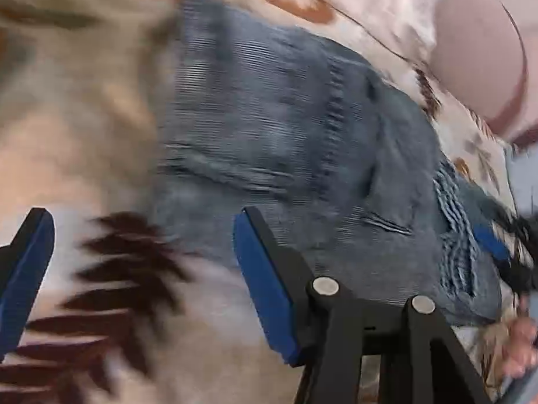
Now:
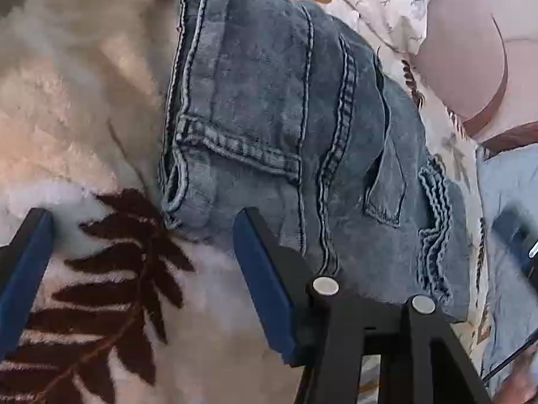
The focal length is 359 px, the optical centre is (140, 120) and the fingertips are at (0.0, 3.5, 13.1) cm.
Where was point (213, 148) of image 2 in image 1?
[200, 172]
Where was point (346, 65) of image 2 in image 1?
[332, 84]
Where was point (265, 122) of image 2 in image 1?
[250, 145]
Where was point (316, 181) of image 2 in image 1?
[306, 195]
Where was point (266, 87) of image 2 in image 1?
[250, 113]
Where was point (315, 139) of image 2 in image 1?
[301, 157]
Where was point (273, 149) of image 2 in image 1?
[258, 168]
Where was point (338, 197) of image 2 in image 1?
[334, 208]
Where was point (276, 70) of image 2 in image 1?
[260, 97]
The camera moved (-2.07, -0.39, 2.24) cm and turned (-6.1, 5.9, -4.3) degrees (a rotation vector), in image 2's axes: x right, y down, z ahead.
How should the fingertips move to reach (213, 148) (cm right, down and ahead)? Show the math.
In image 1: (200, 172)
Lens distortion: small
Without the rotation = (200, 172) rotated by (6.1, -5.9, 4.3) degrees = (160, 136)
Parallax in x = 160 − 213 = -53 px
Pixels from centre = 160 − 140 = 20 px
Depth = (focal length × move right − pixels from centre × move ahead) ÷ parallax = (359 × (-2.07) − 20 × 2.24) ÷ (-53) = (-743.13 − 44.8) ÷ (-53) = -787.93 ÷ (-53) = 14.9 cm
Right of the camera = (x − centre x) × depth ÷ focal length = (213 − 140) × 14.9 ÷ 359 = 3.0 cm
Down from the camera = (y − centre y) × depth ÷ focal length = (148 − 120) × 14.9 ÷ 359 = 1.2 cm
From the fingertips = (right, down, depth) − fingertips = (3.0, 1.2, 14.9) − (0.0, 3.5, 13.1) = (3.0, -2.3, 1.8) cm
Between the fingers? no
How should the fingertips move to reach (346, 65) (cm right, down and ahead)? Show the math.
In image 1: (332, 84)
Lens distortion: too large to triangulate
Depth by eye ≈ 18.9 cm
Right of the camera ≈ 12.4 cm
Down from the camera ≈ -3.3 cm
From the fingertips = (right, down, depth) − fingertips = (12.4, -3.3, 18.9) − (0.0, 3.5, 13.1) = (12.4, -6.8, 5.8) cm
Between the fingers? no
